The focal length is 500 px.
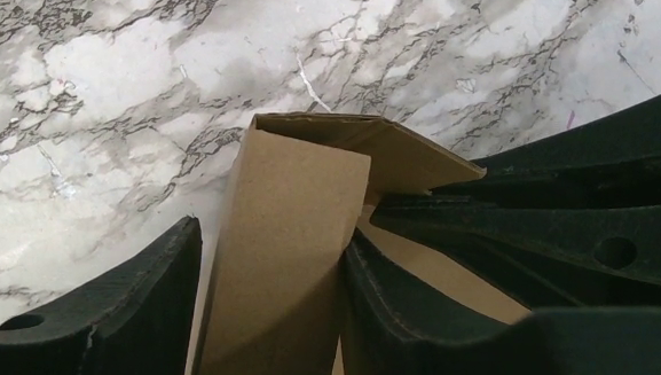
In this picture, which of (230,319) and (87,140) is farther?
(87,140)

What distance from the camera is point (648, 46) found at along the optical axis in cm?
29.8

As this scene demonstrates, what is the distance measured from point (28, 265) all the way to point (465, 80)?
235 mm

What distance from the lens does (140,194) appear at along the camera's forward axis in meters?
0.227

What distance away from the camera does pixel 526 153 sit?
0.154m

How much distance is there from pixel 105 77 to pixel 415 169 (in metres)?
0.152

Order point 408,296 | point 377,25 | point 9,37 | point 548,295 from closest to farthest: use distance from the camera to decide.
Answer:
point 408,296 < point 548,295 < point 9,37 < point 377,25

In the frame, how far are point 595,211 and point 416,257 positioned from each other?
0.083m

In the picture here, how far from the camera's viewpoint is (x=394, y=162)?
0.522 ft

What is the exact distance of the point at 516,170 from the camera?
154 millimetres

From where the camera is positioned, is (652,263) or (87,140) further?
(87,140)

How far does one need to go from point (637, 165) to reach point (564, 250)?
0.092 feet

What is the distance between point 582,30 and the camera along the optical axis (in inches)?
11.27

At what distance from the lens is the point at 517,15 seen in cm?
27.5

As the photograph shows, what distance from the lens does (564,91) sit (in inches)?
11.18

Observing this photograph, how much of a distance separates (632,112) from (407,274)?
8.1 cm

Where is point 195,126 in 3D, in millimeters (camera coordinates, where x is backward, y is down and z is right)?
(-233, -29, -65)

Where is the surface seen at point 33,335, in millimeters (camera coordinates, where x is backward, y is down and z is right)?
(-60, 19, -38)

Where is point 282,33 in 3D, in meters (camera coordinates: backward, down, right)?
(-0.242, -0.076, -0.024)

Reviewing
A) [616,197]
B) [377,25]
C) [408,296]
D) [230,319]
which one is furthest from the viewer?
[377,25]

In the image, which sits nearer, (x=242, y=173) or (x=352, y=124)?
(x=242, y=173)

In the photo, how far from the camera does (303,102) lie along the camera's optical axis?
0.807ft

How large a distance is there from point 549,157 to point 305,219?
0.078 metres
